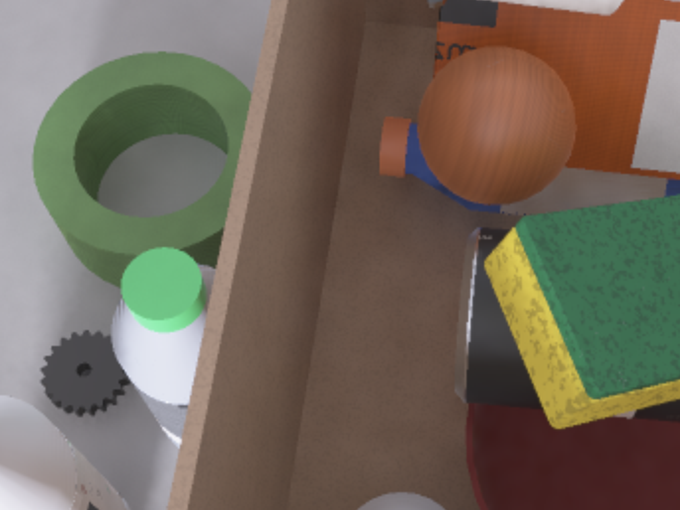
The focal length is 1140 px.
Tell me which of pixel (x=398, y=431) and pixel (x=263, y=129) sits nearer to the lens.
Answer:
pixel (x=263, y=129)
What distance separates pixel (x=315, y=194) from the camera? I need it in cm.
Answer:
52.0 cm
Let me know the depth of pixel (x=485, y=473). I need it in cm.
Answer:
50.7 cm
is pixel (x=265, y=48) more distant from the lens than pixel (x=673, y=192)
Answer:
no
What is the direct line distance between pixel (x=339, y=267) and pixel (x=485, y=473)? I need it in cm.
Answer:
14.0 cm
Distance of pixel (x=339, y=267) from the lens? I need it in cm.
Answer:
59.1 cm
